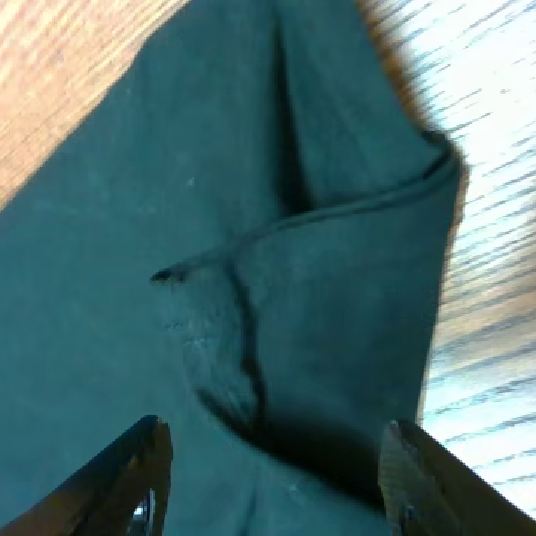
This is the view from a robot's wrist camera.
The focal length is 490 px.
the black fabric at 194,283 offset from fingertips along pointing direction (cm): 9.3
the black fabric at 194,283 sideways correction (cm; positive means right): -3.1
